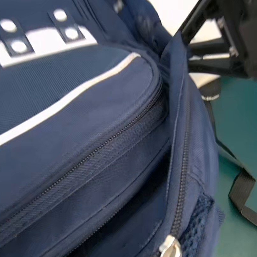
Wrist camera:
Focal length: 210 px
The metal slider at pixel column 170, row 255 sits 0.082 meters from the camera.
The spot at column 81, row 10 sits 0.292 meters from the camera.
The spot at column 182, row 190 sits 0.114 meters from the camera.
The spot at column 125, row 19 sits 0.290 meters from the camera.
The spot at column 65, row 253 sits 0.137 meters from the camera.
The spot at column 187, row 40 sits 0.186 meters from the camera.
